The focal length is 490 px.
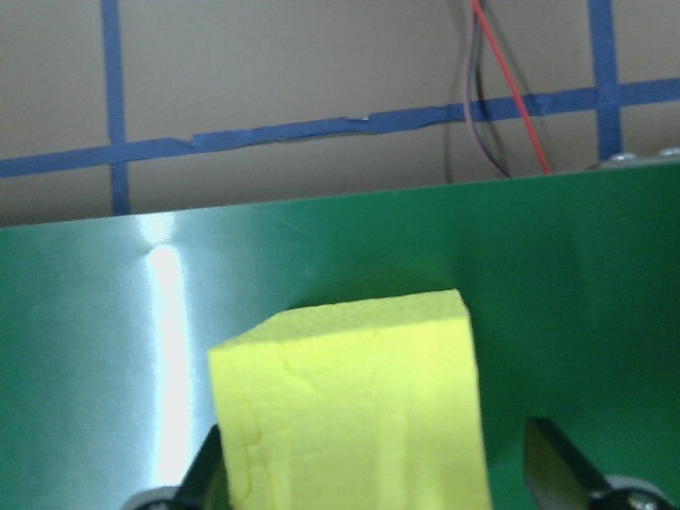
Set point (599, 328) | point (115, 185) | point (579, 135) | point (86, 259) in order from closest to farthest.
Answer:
point (599, 328), point (86, 259), point (579, 135), point (115, 185)

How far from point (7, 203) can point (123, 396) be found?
164mm

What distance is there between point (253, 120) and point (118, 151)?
7.5cm

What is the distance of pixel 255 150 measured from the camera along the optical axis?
0.802 ft

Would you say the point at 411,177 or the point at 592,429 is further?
the point at 411,177

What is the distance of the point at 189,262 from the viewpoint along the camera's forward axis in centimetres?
16.3

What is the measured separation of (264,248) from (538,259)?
84 millimetres

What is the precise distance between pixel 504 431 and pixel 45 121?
269 mm

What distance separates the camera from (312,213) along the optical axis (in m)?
0.154

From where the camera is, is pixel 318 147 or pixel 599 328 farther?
pixel 318 147

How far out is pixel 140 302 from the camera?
6.61 inches

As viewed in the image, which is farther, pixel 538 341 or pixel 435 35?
pixel 435 35

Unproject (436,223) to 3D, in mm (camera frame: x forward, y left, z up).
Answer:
(148, -28, 9)

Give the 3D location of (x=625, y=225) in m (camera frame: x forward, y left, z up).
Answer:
(0.140, -0.080, 0.008)

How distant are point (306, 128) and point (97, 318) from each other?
127 mm

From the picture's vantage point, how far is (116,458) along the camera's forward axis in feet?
0.567

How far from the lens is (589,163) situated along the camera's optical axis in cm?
22.0

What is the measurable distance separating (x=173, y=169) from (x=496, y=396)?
0.190 meters

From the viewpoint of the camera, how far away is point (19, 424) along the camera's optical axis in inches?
7.01

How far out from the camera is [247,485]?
106 millimetres

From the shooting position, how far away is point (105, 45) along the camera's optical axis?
25.6cm

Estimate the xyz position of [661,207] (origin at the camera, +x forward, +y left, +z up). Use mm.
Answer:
(138, -89, 13)

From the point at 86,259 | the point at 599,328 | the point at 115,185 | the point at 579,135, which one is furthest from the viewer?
the point at 115,185
